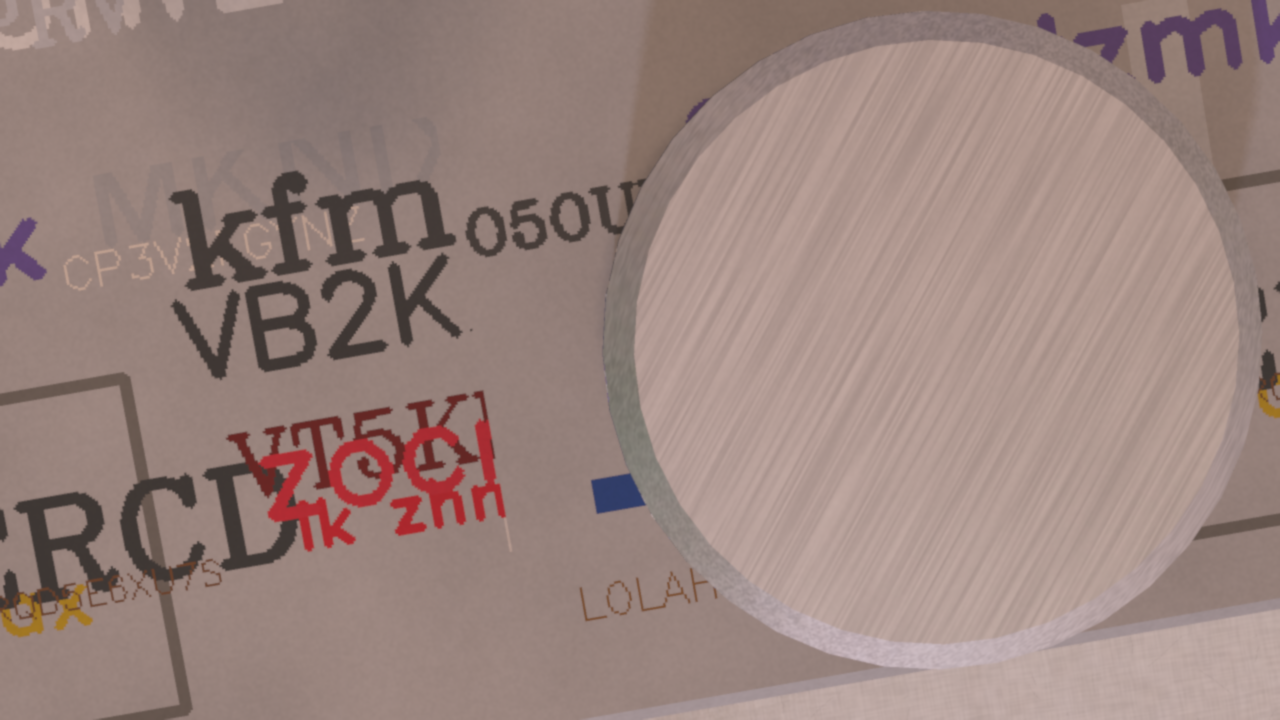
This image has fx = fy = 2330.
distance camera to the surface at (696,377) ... 0.296 m
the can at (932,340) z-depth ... 0.296 m
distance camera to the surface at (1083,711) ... 1.067 m
